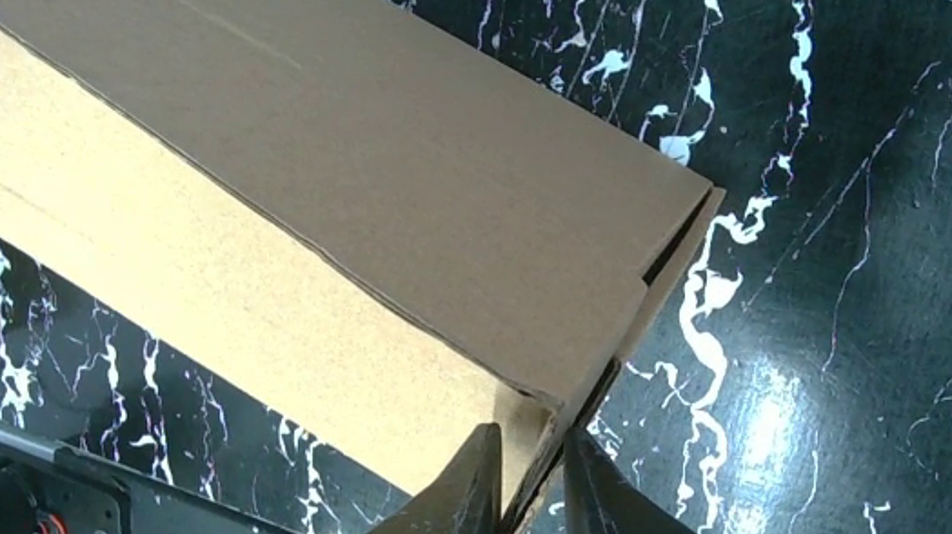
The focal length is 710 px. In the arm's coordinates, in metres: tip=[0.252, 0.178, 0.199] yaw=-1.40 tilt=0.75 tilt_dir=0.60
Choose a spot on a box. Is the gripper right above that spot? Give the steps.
Box: at (409, 247)
Where the gripper would land: (535, 436)
Gap right in the picture ~ -0.038 m
Gap up in the picture ~ 0.038 m
Picture right, in the arm's axes = (cos(yaw), sin(yaw)) = (cos(-1.40), sin(-1.40)) = (0.170, -0.985)
Picture up, in the arm's axes = (-sin(yaw), cos(yaw)) = (0.985, 0.170)
Move = gap right * picture right + gap up * picture up = -0.038 * (0.170, -0.985) + 0.038 * (0.985, 0.170) = (0.031, 0.044) m
Goal = tip + move = (0.252, 0.178) + (0.031, 0.044) = (0.283, 0.222) m
Length of the move = sqrt(0.031**2 + 0.044**2) = 0.054 m
Lined up (within 0.02 m)? 0.054 >= 0.02, so no
